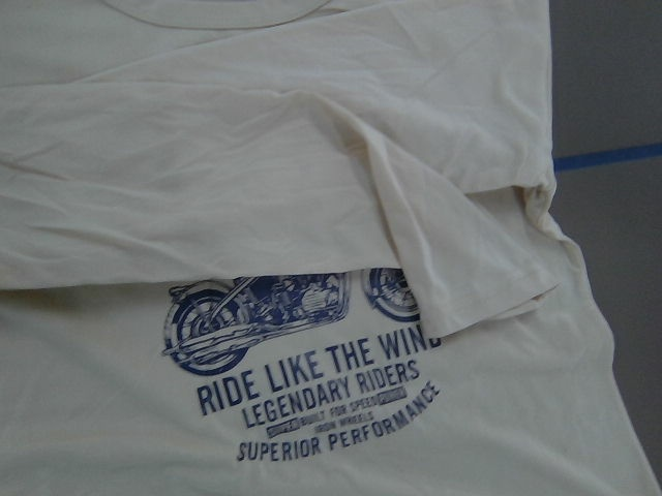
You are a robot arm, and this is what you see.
From the viewpoint of this photo, the spot at pixel (271, 143) is 11.9 inches away.
Of the spot at pixel (540, 188) and the spot at pixel (70, 476), the one in front from the camera's view is the spot at pixel (70, 476).
From the look of it, the spot at pixel (555, 312) is 13.1 inches from the camera.
From the look of it, the spot at pixel (607, 101) is 14.1 inches from the camera.
The spot at pixel (442, 38) and the spot at pixel (540, 188) are 4.9 inches apart.
The spot at pixel (577, 194) is at a depth of 13.6 inches.
The range from the camera to the spot at pixel (442, 38) is 13.2 inches.
